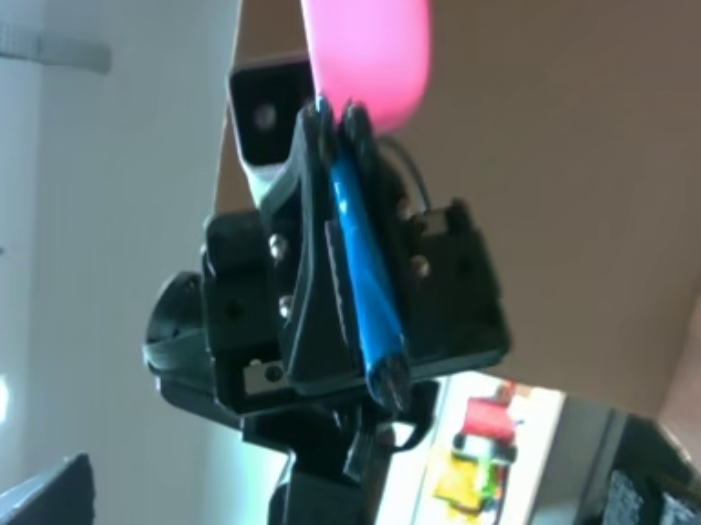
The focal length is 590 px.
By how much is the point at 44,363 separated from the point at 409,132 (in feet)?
7.431

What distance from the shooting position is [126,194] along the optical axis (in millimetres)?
2315

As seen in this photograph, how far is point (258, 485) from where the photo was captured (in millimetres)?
2442

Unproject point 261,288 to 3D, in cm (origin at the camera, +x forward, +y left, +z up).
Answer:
(20.2, 3.0, -0.9)

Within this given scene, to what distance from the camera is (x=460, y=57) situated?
0.817m

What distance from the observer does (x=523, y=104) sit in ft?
2.665

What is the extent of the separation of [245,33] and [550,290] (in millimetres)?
574

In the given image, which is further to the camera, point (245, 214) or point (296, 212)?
point (245, 214)

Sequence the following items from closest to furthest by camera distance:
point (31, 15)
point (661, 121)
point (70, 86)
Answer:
point (661, 121) < point (31, 15) < point (70, 86)

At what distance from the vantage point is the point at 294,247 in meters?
0.186

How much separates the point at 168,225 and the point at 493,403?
1394mm

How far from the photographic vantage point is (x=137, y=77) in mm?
2218

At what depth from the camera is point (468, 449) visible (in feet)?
7.047

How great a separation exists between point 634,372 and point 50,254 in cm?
227.7

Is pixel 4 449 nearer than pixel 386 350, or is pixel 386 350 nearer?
pixel 386 350

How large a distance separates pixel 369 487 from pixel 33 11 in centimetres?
236.9

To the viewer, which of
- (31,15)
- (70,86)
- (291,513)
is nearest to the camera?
(291,513)

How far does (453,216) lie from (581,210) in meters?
0.666

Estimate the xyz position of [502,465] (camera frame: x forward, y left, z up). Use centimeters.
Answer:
(214.3, -56.0, -74.7)

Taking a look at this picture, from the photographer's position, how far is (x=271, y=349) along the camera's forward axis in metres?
0.200

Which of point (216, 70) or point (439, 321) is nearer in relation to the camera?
point (439, 321)

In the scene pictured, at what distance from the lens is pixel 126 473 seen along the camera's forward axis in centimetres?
255.9

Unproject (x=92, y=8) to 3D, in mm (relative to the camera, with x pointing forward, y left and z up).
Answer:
(2195, 947, 935)
